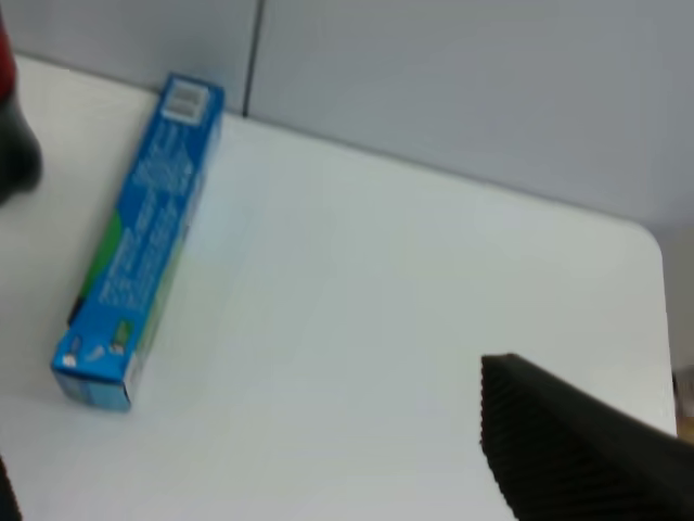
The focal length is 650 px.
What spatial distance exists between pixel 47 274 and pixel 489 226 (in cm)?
31.6

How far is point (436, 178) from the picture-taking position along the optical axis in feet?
1.707

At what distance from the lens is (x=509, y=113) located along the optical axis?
47.1 centimetres

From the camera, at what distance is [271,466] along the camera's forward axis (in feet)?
1.266

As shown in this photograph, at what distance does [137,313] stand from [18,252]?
0.112 m

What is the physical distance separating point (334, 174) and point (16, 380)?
0.845 ft

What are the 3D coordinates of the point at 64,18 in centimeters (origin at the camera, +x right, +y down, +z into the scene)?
(-19.6, -17.3, 46.4)

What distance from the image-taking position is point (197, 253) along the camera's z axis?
1.461 feet

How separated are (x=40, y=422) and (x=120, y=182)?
171 millimetres

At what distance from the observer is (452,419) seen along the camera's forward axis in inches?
16.66

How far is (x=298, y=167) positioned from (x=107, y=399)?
0.221m

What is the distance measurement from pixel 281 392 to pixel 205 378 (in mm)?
48

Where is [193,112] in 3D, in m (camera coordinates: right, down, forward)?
(-0.102, -0.103, 0.446)

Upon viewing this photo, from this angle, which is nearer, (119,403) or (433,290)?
(119,403)

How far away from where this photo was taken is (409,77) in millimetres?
457

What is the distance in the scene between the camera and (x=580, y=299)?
1.607 ft

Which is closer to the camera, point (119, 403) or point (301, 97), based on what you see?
point (119, 403)

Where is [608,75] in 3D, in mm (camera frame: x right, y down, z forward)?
(173, -123, 430)

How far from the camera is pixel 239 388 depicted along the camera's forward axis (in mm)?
405

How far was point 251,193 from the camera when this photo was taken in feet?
1.568

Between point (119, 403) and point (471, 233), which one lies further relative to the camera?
point (471, 233)
